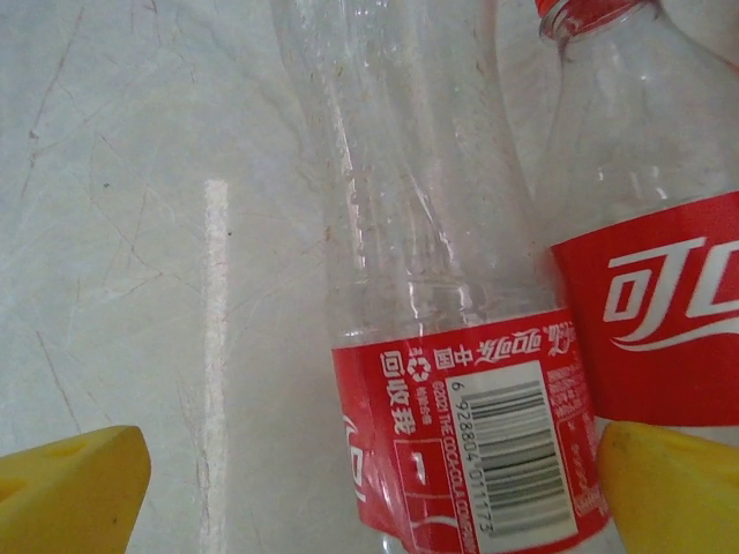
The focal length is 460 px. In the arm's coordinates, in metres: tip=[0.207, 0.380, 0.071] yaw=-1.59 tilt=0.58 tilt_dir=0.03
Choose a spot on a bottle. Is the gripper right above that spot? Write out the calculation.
Bottle: pixel (465, 404)
Spot straight below the gripper: (371, 447)
Gap right in the image: about 0.019 m
Gap up in the image: about 0.009 m
Image right, in the arm's axes = (cos(yaw), sin(yaw)) = (cos(-1.59), sin(-1.59)) = (-0.019, -1.000)
Image up, in the arm's axes = (-sin(yaw), cos(yaw)) = (1.000, -0.019)
Move = gap right * image right + gap up * image up = 0.019 * (-0.019, -1.000) + 0.009 * (1.000, -0.019) = (0.009, -0.019) m
Target = tip + move = (0.207, 0.380) + (0.009, -0.019) = (0.216, 0.361) m
Length of the move = sqrt(0.009^2 + (-0.019)^2) = 0.021 m
Lined up (within 0.02 m)? 0.021 >= 0.02, so no
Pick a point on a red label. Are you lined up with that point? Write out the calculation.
Red label: pixel (470, 432)
Spot straight below the gripper: (371, 447)
Gap right in the image: about 0.019 m
Gap up in the image: about 0.004 m
Image right, in the arm's axes = (cos(yaw), sin(yaw)) = (cos(-1.59), sin(-1.59)) = (-0.019, -1.000)
Image up, in the arm's axes = (-sin(yaw), cos(yaw)) = (1.000, -0.019)
Move = gap right * image right + gap up * image up = 0.019 * (-0.019, -1.000) + 0.004 * (1.000, -0.019) = (0.004, -0.019) m
Target = tip + move = (0.207, 0.380) + (0.004, -0.019) = (0.211, 0.361) m
Length of the move = sqrt(0.004^2 + (-0.019)^2) = 0.019 m
Lined up (within 0.02 m)? 0.019 < 0.02, so yes
